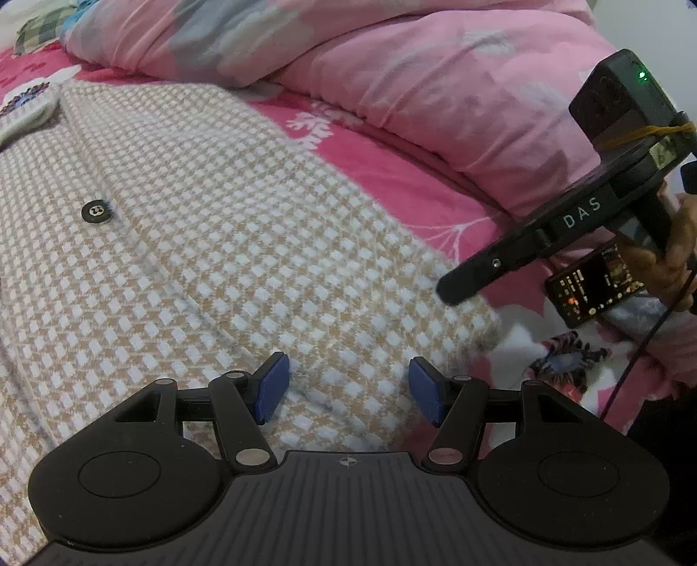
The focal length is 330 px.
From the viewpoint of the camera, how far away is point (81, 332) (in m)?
0.136

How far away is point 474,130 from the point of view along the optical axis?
26.2 centimetres

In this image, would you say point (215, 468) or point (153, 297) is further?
point (153, 297)

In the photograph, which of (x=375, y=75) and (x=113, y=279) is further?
(x=375, y=75)

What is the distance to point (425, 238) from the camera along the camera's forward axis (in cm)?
26.7

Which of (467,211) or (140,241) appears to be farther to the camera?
(467,211)

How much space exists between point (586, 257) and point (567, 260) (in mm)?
24

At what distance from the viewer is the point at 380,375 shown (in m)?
0.167

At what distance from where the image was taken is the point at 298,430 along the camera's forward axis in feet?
0.492

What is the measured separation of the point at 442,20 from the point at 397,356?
0.970ft

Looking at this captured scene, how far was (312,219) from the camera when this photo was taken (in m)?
0.221

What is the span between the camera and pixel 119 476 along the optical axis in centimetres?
4.5

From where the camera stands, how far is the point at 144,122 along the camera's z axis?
24.3 cm

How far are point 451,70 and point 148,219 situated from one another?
27.5cm

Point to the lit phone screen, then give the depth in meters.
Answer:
[594,290], 0.285 meters

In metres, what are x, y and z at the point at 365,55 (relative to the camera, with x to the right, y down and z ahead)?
(0.015, -0.226, 0.261)

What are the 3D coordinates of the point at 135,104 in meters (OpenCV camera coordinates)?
(-0.231, -0.195, 0.254)

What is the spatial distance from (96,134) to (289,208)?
22.2cm
